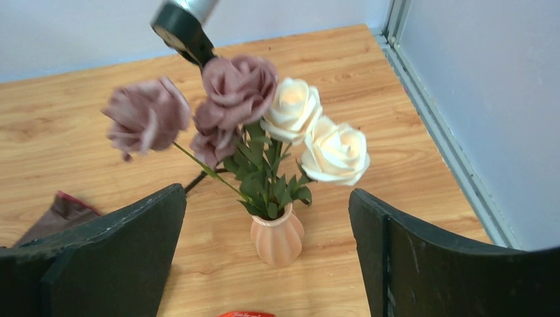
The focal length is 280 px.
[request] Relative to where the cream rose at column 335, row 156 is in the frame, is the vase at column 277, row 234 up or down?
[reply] down
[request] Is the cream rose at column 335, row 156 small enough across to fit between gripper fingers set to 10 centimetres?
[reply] yes
